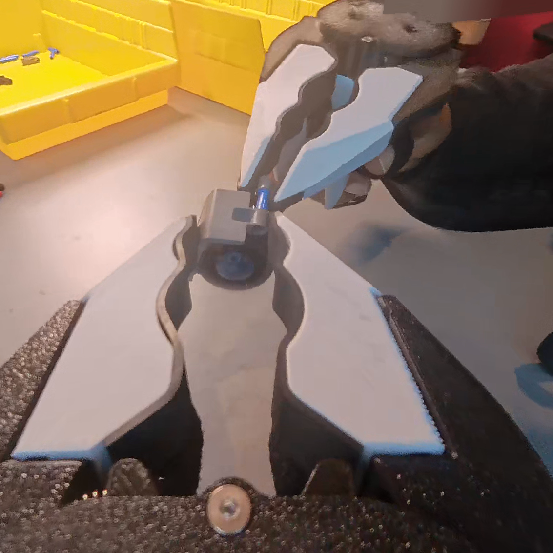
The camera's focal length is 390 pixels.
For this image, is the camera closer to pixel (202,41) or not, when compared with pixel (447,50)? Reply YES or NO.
NO

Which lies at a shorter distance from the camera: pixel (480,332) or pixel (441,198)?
pixel (480,332)

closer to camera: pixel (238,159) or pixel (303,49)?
pixel (303,49)

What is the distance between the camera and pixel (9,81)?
about 43.9 centimetres

